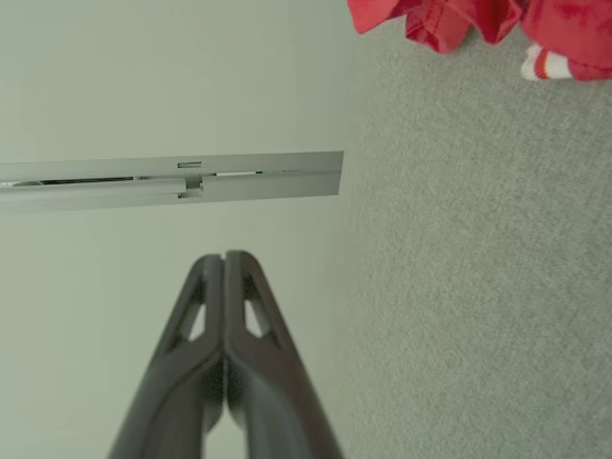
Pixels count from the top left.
Give me the range from the camera to the surface at column 397, row 166. Roughly is fine. -> 329 mm
What's the depth of the surface at column 393, row 149 in this frame? Roughly is fine. -> 331 mm
Could you estimate how much farther the surface at column 6, row 126 is from the camera than the surface at column 485, row 298? Roughly is fine. -> 459 mm
Can you tell how far the surface at column 452, row 191 is from the camera? Roughly is fine. -> 266 mm
